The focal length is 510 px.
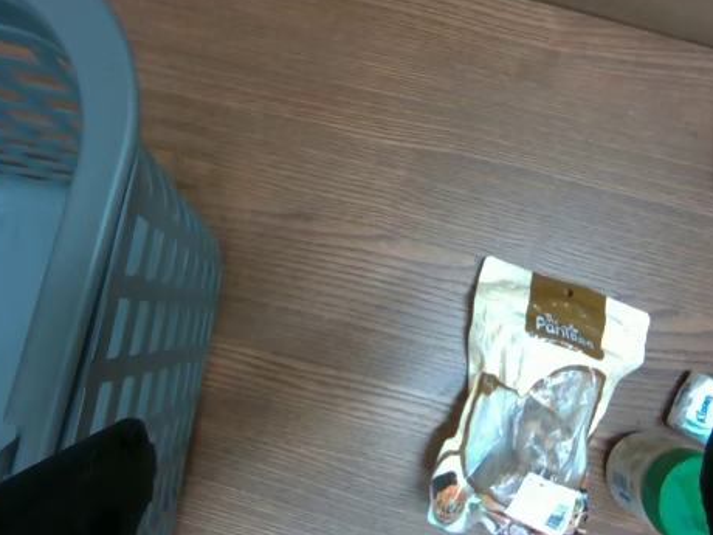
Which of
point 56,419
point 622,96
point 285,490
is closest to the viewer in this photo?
point 56,419

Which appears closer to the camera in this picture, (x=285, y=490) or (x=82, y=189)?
(x=82, y=189)

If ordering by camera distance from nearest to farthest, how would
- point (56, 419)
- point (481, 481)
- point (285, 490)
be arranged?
point (56, 419), point (481, 481), point (285, 490)

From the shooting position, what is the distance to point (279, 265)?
44.3cm

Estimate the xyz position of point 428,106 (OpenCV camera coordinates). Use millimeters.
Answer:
(67, -147, 456)

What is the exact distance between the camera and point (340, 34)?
0.470 m

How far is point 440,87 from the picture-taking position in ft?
1.504

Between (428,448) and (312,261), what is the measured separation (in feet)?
0.613

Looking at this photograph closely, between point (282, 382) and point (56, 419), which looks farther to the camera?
point (282, 382)

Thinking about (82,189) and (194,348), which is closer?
(82,189)

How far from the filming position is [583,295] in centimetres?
41.7

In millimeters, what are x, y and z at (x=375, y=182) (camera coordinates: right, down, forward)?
(18, -76, 449)

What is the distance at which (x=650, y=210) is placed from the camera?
43.4cm

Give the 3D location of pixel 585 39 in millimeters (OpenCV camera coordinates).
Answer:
(217, -216, 458)

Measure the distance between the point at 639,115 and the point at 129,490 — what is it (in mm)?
502

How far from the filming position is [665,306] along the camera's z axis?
1.384ft

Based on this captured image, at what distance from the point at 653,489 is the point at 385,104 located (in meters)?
0.375

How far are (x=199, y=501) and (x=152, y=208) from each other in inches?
10.97

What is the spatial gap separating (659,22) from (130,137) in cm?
48.9

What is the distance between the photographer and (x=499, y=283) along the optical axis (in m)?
0.419

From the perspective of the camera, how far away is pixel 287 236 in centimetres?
44.6

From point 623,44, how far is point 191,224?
1.387ft

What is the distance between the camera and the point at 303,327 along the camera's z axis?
435mm
